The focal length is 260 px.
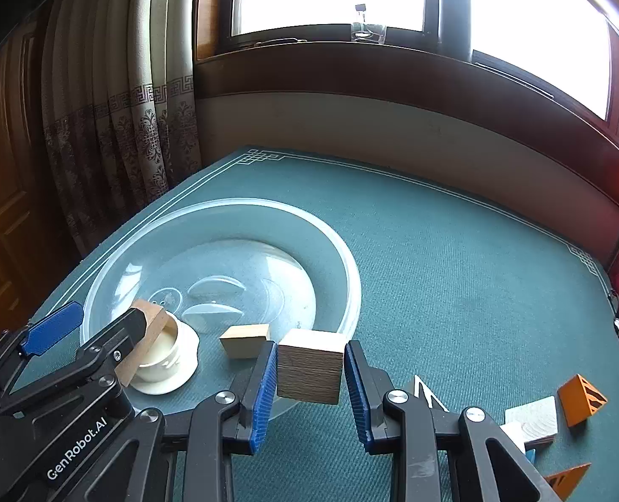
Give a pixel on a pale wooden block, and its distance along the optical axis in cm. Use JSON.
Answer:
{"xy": [310, 372], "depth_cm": 10.4}

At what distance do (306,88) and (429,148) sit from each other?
259mm

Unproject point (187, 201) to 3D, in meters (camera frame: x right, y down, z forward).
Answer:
(-0.169, -0.072, 0.331)

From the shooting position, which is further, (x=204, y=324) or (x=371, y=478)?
(x=204, y=324)

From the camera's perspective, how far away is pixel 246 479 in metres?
0.10

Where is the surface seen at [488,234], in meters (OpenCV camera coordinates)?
(0.236, -0.029, 0.287)

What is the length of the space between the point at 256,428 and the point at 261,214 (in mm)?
212

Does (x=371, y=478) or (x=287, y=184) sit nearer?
(x=371, y=478)

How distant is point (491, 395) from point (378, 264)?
0.15 m

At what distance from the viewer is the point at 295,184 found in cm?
36.0

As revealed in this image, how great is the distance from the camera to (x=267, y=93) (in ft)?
1.58

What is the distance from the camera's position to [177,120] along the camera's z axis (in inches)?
21.85

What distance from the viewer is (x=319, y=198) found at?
1.082ft

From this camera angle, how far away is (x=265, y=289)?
0.21 m

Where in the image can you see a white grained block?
(532, 418)

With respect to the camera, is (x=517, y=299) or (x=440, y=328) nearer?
(x=440, y=328)

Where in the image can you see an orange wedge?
[581,399]

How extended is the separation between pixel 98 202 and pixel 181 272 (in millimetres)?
776

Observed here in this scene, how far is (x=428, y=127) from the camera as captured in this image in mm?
391

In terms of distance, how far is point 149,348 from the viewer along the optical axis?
0.13 metres

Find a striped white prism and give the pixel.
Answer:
(427, 393)
